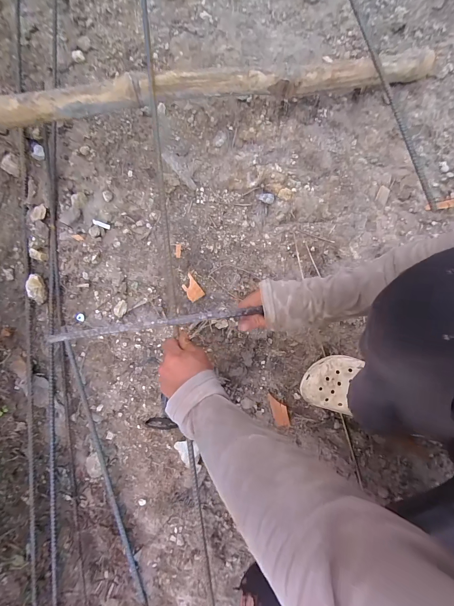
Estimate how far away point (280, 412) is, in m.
0.585
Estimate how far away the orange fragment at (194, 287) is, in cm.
59.4
